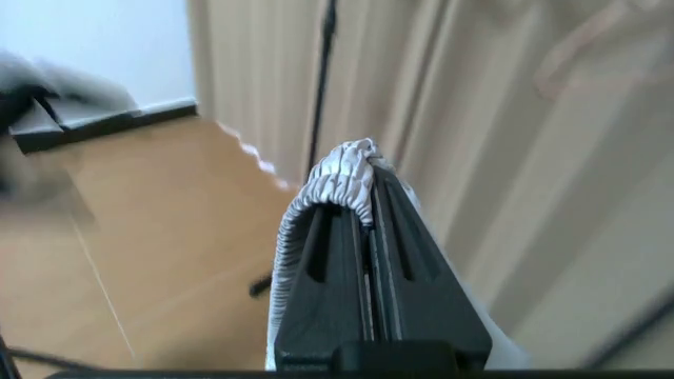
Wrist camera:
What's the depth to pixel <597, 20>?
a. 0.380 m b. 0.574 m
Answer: b
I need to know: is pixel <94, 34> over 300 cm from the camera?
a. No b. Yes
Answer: a
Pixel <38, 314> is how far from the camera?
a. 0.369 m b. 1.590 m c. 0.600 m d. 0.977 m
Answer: d
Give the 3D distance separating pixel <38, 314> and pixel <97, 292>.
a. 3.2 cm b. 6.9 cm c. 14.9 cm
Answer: c
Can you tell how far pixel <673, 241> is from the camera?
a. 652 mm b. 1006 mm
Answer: a
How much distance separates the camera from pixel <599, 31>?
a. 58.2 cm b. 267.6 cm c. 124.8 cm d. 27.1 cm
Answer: a
